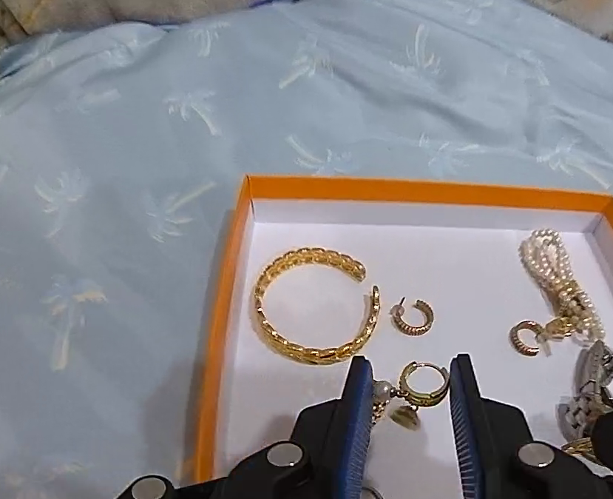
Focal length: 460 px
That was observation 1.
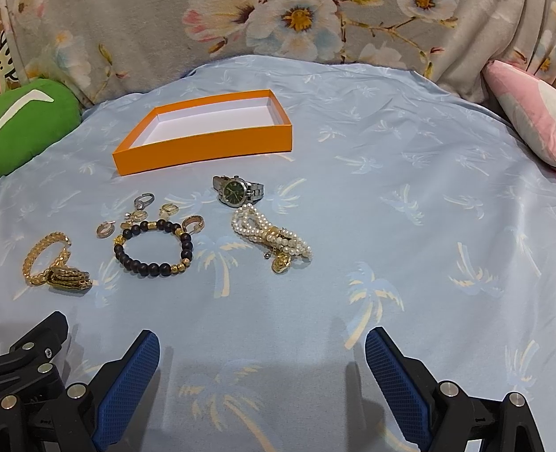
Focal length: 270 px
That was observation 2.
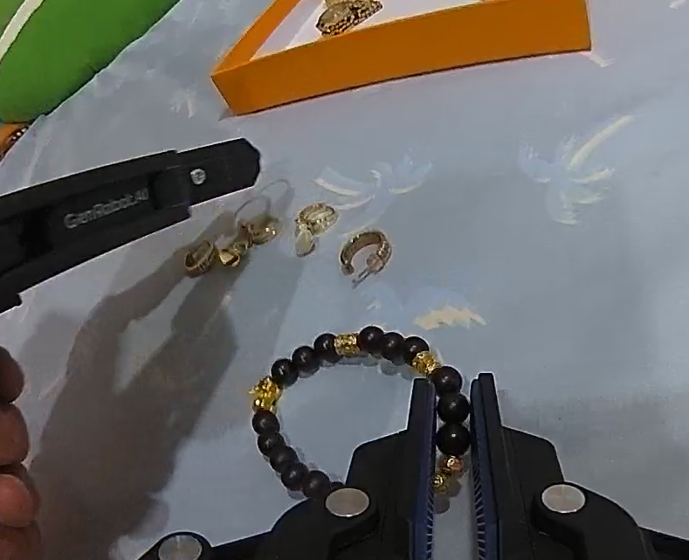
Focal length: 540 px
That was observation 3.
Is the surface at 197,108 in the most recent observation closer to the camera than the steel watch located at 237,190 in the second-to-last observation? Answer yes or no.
no
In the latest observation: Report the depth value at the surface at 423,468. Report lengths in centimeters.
8.7 cm
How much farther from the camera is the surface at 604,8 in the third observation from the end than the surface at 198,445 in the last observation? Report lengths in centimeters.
14.2 cm
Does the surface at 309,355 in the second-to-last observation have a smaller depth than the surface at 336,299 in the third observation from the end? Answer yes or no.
yes
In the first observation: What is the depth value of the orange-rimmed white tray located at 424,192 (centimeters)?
22.1 cm
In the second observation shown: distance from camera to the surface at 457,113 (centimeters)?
47.3 cm
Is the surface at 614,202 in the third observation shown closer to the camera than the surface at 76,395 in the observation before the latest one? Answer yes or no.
no
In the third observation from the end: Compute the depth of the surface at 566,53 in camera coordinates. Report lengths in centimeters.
30.0 cm
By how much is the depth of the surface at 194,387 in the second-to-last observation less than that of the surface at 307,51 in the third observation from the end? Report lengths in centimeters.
21.2 cm
